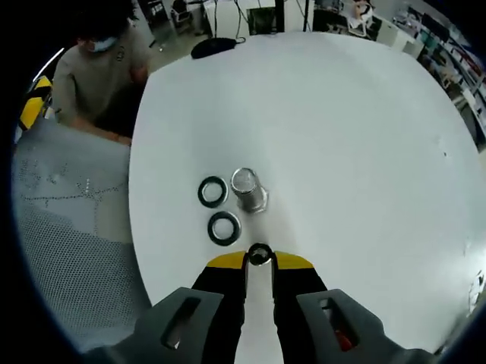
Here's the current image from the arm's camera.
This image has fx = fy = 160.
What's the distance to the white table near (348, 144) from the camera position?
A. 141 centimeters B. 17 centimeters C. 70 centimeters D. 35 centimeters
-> B
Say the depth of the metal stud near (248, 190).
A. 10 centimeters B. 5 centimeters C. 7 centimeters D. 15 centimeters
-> A
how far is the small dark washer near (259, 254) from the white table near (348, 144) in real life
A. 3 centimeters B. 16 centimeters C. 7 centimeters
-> B
